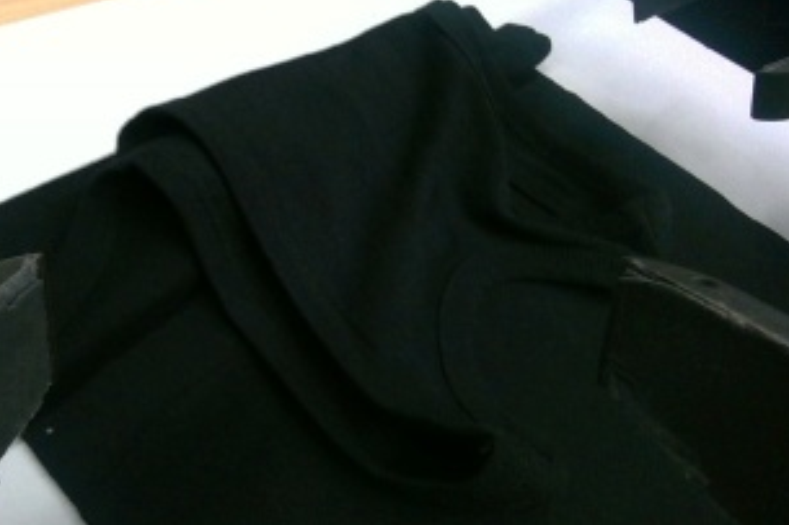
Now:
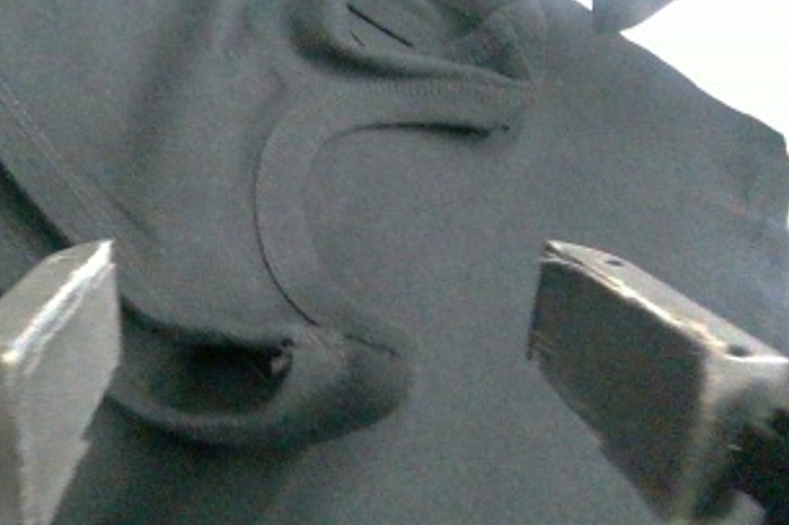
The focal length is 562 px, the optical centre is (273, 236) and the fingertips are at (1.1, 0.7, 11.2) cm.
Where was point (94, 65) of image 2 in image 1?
[334, 220]
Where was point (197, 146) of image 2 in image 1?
[400, 284]
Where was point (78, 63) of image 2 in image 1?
[325, 218]
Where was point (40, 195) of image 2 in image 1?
[305, 310]
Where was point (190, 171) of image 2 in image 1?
[395, 303]
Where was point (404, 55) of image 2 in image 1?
[551, 227]
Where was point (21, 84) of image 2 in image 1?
[294, 231]
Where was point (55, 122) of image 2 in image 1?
[312, 259]
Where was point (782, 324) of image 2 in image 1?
out of view
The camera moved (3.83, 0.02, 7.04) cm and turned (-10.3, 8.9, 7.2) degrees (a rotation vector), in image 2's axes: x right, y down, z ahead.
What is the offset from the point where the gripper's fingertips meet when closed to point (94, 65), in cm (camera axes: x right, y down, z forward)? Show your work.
Same point in image 1: (334, 220)
Lens distortion: small
Without the rotation = (334, 220) rotated by (10.3, -8.9, -7.2) degrees = (238, 115)
Shift in x = 238 − 94 = 144 px
Pixels from centre = 238 − 273 = -35 px
Depth = (focal length × move right − pixels from centre × move ahead) / shift = (562 × 3.83 − (-35) × 7.04) / 144 = (2152.46 − (-246.4)) / 144 = 2398.86 / 144 = 16.7 cm
Right of the camera = (x − centre x) × depth / focal length = (94 − 273) × 16.7 / 562 = -5.3 cm
Down from the camera = (y − centre y) × depth / focal length = (65 − 236) × 16.7 / 562 = -5.1 cm
Offset = (right, down, depth) − fingertips = (-5.3, -5.1, 16.7) − (1.1, 0.7, 11.2) = (-6.4, -5.8, 5.5) cm
Is that point where the fingertips would close? no
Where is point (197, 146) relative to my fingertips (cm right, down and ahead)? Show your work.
Same point in image 1: (400, 284)
Lens distortion: small
Without the rotation = (400, 284) rotated by (10.3, -8.9, -7.2) degrees = (309, 172)
Shift in x = 309 − 197 = 112 px
Pixels from centre = 309 − 273 = 36 px
Depth = (focal length × move right − pixels from centre × move ahead) / shift = (562 × 3.83 − 36 × 7.04) / 112 = (2152.46 − 253.44) / 112 = 1899.02 / 112 = 17.0 cm
Right of the camera = (x − centre x) × depth / focal length = (197 − 273) × 17.0 / 562 = -2.3 cm
Down from the camera = (y − centre y) × depth / focal length = (146 − 236) × 17.0 / 562 = -2.7 cm
Offset = (right, down, depth) − fingertips = (-2.3, -2.7, 17.0) − (1.1, 0.7, 11.2) = (-3.4, -3.4, 5.8) cm
Is that point where the fingertips would close? no
